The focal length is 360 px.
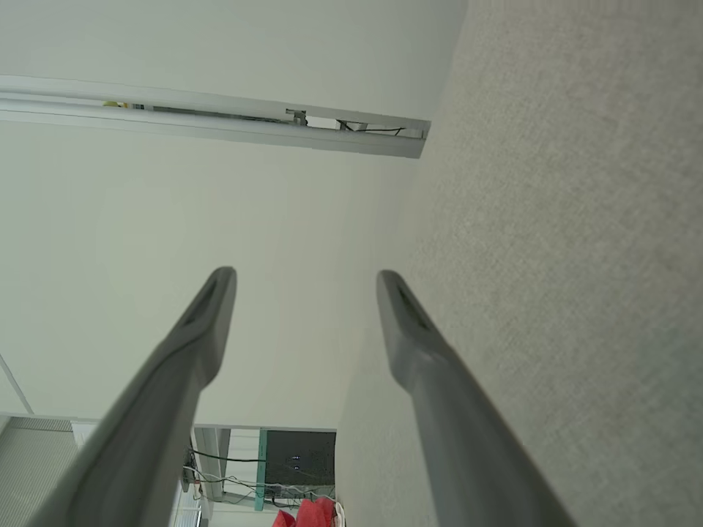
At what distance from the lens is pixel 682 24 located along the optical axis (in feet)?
0.415

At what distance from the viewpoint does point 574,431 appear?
0.523ft

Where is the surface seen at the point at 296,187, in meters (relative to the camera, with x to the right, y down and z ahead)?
(-0.108, -0.149, 0.695)

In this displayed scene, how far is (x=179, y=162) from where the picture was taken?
0.638 meters

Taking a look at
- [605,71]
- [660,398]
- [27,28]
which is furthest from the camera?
[27,28]

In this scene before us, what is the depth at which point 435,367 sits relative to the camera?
78mm

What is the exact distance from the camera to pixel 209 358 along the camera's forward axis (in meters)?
0.081

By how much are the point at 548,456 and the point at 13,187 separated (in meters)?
0.892

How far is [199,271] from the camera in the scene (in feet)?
2.582

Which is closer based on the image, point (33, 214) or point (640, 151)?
point (640, 151)

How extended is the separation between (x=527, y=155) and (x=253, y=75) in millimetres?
516

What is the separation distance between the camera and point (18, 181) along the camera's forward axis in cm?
60.8

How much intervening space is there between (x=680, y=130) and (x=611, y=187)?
29 millimetres

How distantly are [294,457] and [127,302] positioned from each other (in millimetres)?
1405

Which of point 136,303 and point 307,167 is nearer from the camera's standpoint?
point 307,167

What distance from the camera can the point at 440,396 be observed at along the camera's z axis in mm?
74

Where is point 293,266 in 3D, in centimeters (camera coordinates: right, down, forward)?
(-13.2, 0.7, 80.6)

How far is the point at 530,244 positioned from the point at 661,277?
0.064 metres

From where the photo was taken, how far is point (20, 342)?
2.757 feet

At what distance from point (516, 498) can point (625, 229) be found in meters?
0.126

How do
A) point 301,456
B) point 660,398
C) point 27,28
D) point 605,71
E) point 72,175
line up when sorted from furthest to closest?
point 301,456 → point 72,175 → point 27,28 → point 605,71 → point 660,398

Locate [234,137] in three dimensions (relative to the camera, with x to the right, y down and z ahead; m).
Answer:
(-0.209, -0.228, 0.625)

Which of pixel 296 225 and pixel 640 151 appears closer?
pixel 640 151
